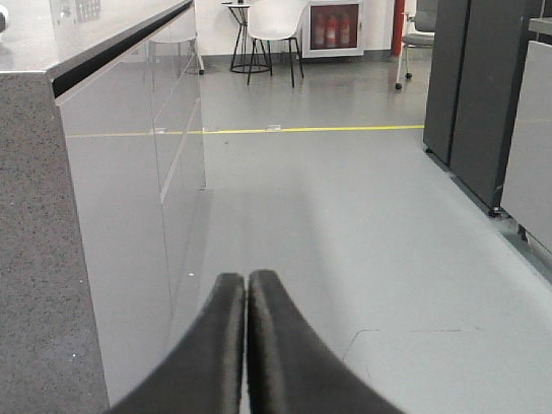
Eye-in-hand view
The z-distance from the camera to the spot at pixel (155, 375) is 0.08 m.
From the viewpoint of this photo, the spot at pixel (160, 215) is 1.26 m away.
From where the picture was taken, the spot at pixel (546, 383) is about 1.39 m away.
